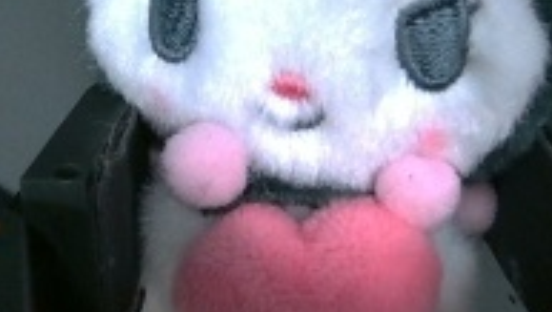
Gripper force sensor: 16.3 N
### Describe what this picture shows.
A close-up of a white plush toy with dark stitched eyes, pink pom-poms and a fuzzy pink heart, with dark gripper-like parts at the sides.

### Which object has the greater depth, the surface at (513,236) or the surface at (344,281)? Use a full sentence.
Of the surface at (513,236) and the surface at (344,281), the one with the larger depth is the surface at (513,236).

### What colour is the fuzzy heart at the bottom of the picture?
Pinkish red

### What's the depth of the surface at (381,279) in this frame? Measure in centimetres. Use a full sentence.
The surface at (381,279) appears at a camera distance of 6.5 cm.

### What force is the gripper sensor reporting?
The gripper force sensor reports 16.3 N.

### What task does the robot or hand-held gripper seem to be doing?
It seems to be grasping or holding a soft plush toy.

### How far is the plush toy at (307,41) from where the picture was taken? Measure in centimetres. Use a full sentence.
From the lens, the plush toy at (307,41) is about 6.4 cm away.

